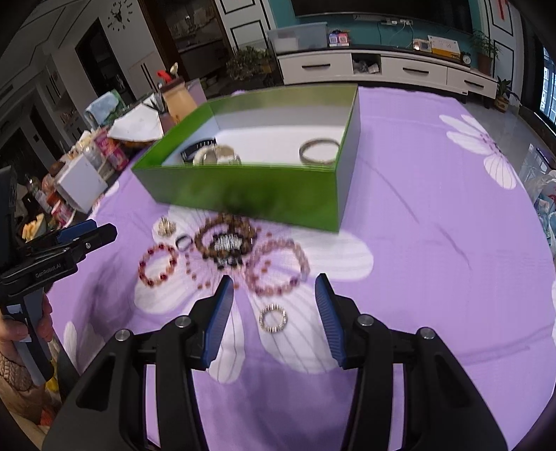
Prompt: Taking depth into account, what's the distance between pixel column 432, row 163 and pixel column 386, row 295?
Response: approximately 0.190 m

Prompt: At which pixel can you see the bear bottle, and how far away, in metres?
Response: not in the image

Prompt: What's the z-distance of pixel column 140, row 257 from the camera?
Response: approximately 0.236 m

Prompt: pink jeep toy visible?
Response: no

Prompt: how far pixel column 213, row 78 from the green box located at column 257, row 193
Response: approximately 3.728 m

